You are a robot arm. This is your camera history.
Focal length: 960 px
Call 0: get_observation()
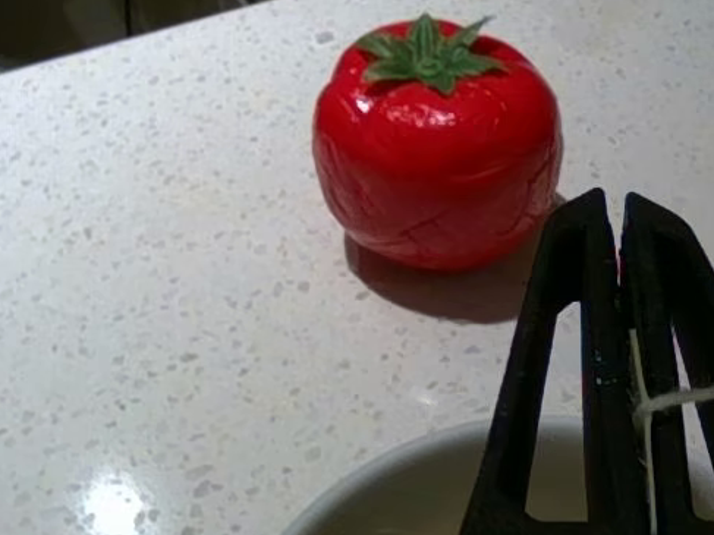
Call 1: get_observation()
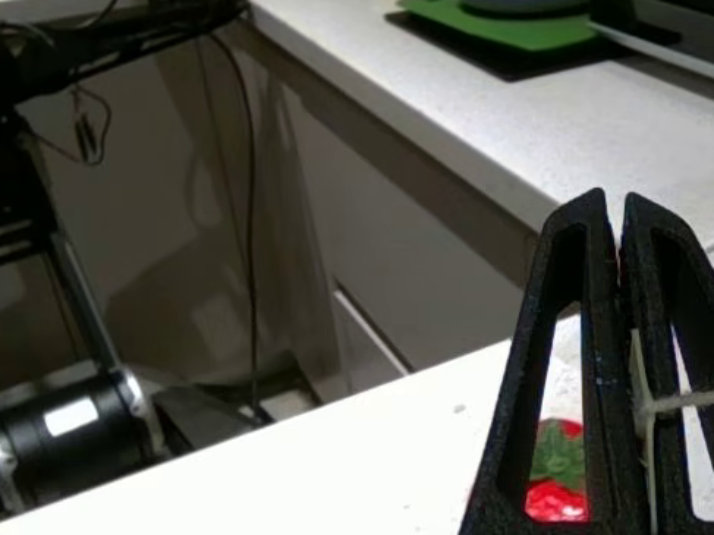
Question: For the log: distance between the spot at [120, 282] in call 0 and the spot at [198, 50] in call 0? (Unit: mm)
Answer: 134 millimetres

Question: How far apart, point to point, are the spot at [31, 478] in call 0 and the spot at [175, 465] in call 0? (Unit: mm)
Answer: 37 millimetres

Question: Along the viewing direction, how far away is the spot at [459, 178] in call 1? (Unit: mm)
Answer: 888 millimetres

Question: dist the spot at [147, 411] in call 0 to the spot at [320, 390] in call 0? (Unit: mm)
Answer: 48 millimetres

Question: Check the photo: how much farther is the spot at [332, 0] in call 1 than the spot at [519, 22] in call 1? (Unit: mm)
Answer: 236 millimetres

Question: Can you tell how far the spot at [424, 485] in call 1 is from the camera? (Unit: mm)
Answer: 441 millimetres

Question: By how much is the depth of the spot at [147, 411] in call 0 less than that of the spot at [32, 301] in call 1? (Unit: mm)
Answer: 1423 millimetres

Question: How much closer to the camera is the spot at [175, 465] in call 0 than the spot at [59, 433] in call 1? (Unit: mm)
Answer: 910 millimetres

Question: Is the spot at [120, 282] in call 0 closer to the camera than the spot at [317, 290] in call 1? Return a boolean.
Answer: true

